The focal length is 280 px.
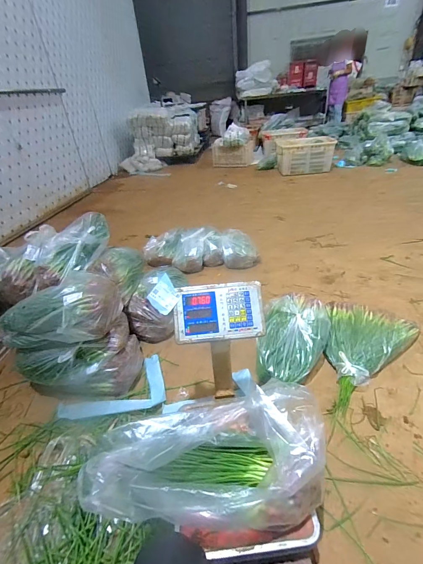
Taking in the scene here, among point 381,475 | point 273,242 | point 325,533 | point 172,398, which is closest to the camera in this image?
point 325,533

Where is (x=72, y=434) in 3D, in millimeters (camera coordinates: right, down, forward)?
(-486, 534, 990)

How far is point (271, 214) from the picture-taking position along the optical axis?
2549 millimetres

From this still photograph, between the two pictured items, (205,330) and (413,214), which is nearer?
(205,330)

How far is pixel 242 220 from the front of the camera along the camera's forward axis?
2486mm

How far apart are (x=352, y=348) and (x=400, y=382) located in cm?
20.0

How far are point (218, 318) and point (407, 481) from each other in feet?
2.385

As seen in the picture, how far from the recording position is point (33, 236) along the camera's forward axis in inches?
51.72

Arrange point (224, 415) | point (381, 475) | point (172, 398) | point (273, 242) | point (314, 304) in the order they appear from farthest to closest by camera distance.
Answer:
1. point (273, 242)
2. point (314, 304)
3. point (172, 398)
4. point (381, 475)
5. point (224, 415)

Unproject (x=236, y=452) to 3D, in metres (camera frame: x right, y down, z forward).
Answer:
(0.057, 0.385, 0.638)

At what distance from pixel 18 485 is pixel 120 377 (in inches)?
16.75

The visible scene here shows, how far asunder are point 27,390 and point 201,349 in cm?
73.0

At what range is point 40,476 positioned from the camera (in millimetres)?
894

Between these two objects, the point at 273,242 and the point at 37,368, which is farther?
the point at 273,242

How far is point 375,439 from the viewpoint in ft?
2.984

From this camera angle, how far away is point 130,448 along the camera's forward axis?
570 millimetres

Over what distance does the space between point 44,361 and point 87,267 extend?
41.3 centimetres

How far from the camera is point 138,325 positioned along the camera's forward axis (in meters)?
1.295

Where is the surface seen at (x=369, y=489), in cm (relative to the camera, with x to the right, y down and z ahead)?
(45.2, 59.4, 81.0)

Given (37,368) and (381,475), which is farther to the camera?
(37,368)

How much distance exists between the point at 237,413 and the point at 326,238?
1738 millimetres

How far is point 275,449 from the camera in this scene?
490mm

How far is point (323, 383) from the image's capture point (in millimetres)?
1094
